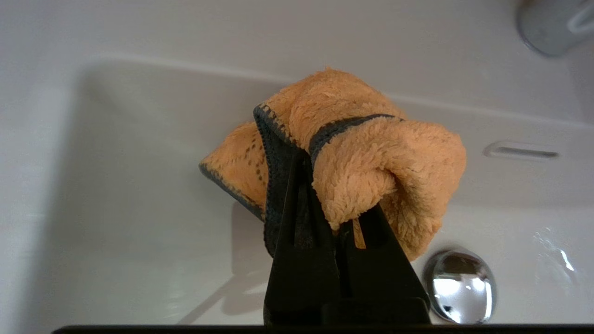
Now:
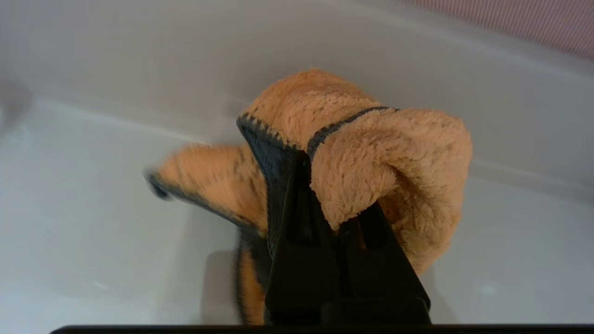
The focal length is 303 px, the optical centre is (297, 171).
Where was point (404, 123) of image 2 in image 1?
moved
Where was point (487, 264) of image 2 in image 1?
[395, 60]
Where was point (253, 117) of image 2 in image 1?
moved
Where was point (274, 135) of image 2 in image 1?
moved
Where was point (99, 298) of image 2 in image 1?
[28, 127]
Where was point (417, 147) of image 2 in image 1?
moved
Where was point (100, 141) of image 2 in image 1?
out of view
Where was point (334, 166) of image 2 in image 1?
moved
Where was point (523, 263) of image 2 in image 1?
[429, 60]
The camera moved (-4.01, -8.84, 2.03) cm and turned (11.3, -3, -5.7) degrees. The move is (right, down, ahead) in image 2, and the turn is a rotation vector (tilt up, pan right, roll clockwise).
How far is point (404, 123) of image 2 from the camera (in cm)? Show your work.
In image 1: it moved, so can't triangulate
Estimated depth: about 9.4 cm
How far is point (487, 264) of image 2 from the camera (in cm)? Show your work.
In image 1: (395, 60)
Lens distortion: small
Without the rotation = (395, 60) rotated by (-11.3, 3, 5.7) degrees = (415, 133)
Parallax in y = 133 - 264 = -131 px
Pixels from centre = 133 - 171 = -38 px
Depth = (focal length * move down - pixels from centre * move ahead) / parallax = (303 * (-8.84) - (-38) * 2.03) / (-131) = (-2678.52 - (-77.14)) / (-131) = -2601.38 / (-131) = 19.9 cm
